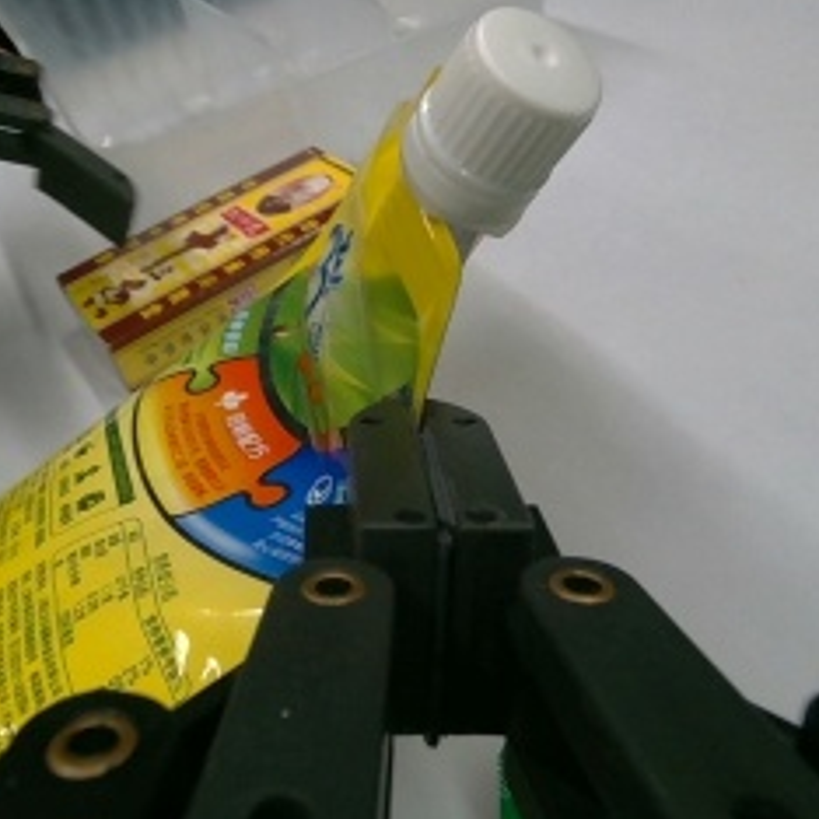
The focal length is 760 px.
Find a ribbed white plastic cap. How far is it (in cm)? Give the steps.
Position in the image: (505, 117)
Edge pixels: (435, 74), (556, 163)
Span in the image = sqrt((556 - 435)^2 + (163 - 74)^2) = 150 px
True span: about 2.0 cm
Depth = focal length * true span / span in the image = 760 * 2.0 / 150 = 10.1 cm
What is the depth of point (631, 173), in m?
0.302
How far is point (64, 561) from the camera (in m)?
0.147
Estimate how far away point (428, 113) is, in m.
0.102
